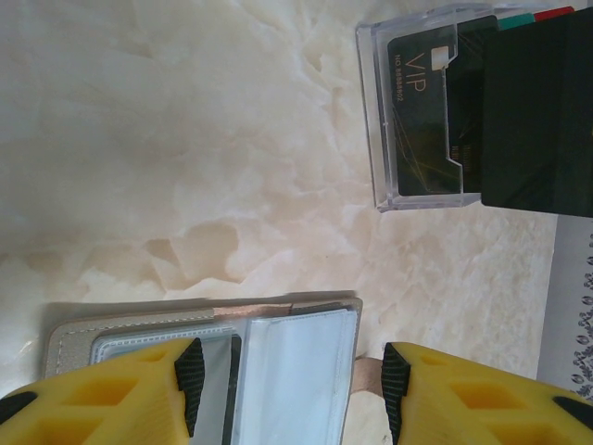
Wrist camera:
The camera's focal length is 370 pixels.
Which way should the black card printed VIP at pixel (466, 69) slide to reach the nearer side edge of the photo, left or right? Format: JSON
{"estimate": "right"}

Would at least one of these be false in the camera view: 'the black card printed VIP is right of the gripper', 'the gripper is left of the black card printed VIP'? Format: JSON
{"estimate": "no"}

